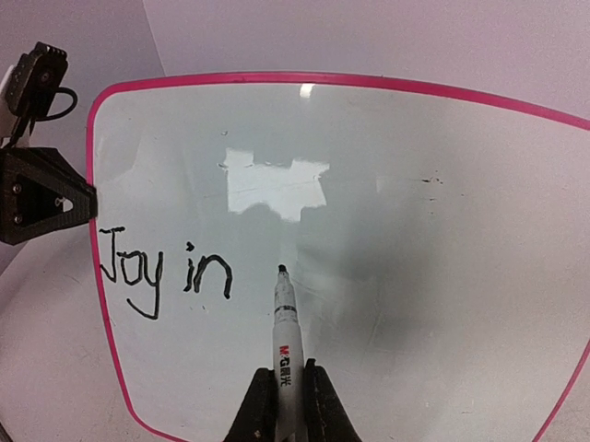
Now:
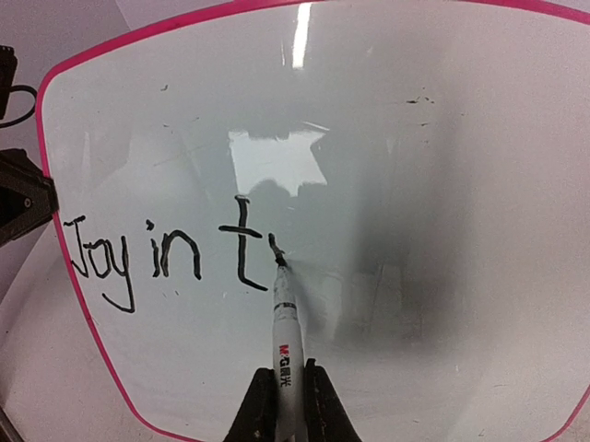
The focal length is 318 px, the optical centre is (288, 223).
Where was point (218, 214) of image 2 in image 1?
[255, 246]
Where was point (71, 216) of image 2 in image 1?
[109, 225]
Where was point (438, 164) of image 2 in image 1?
[437, 229]
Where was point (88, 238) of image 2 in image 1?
[123, 248]
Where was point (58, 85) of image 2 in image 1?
[115, 103]
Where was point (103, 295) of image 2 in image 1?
[128, 300]
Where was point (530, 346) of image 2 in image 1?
[495, 380]
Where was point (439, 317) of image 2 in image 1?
[422, 349]
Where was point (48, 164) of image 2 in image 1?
[93, 173]
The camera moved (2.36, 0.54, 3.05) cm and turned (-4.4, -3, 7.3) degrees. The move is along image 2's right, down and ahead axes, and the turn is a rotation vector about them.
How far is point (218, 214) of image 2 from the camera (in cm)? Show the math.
Same point in image 1: (255, 246)
Lens distortion: small
Without the rotation = (255, 246) rotated by (4.4, 3, -7.3) degrees = (273, 224)
Shift in x = 273 − 218 = 55 px
Pixels from centre = 273 − 288 = -15 px
Depth = (focal length × move right − pixels from centre × move ahead) ÷ shift = (318 × 2.36 − (-15) × 3.05) ÷ 55 = (750.48 − (-45.75)) ÷ 55 = 796.23 ÷ 55 = 14.5 cm
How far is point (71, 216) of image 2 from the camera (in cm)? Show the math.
Same point in image 1: (109, 225)
Lens distortion: too large to triangulate
Depth by eye ≈ 16.1 cm
